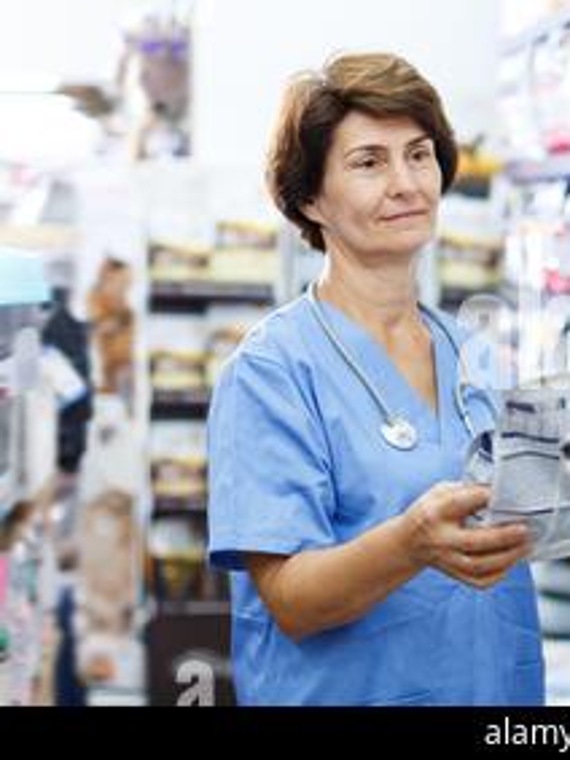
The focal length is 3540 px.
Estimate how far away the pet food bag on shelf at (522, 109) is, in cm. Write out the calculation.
Opposite edges: (515, 53), (523, 158)
Physical size ≈ 18.8 cm
Size in the image = √((523 - 515)² + (158 - 53)²) = 105 px
Distance from the camera = focal length · physical size / size in the image = 3540 · 18.8 / 105 = 633.8 cm
